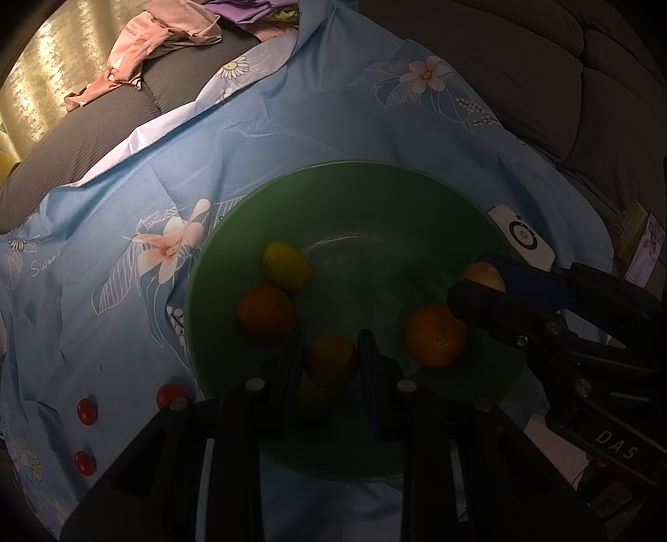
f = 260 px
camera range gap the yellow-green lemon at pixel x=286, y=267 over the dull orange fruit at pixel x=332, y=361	8.9 cm.
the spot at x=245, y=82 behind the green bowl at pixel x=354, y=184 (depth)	18.5 cm.
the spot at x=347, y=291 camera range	21.0 cm.
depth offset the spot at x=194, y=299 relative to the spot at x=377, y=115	-25.9 cm.
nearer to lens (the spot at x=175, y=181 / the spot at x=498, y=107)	The spot at x=175, y=181.
